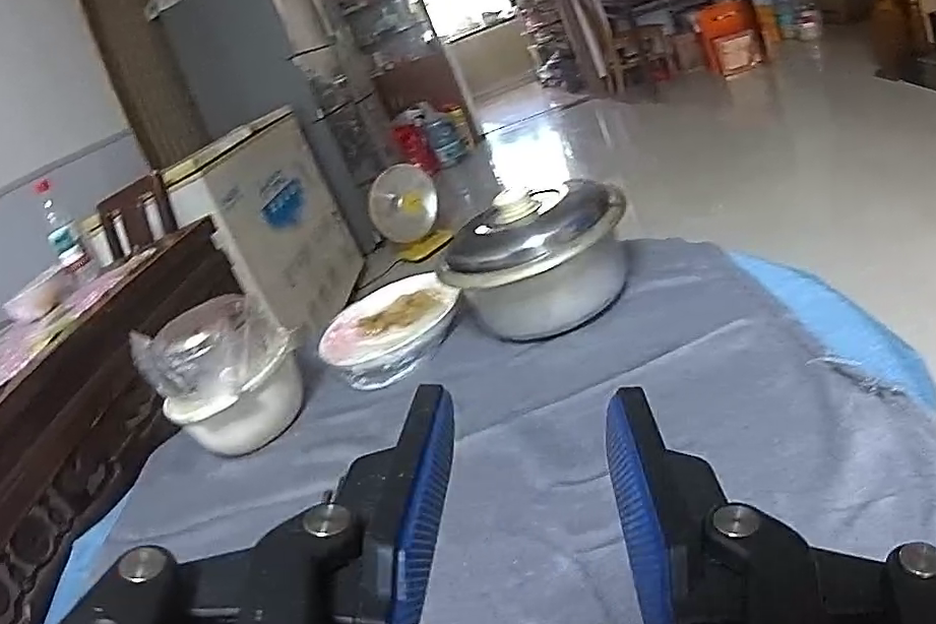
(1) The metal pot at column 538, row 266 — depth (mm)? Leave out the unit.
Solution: 608
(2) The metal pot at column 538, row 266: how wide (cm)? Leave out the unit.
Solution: 19.2
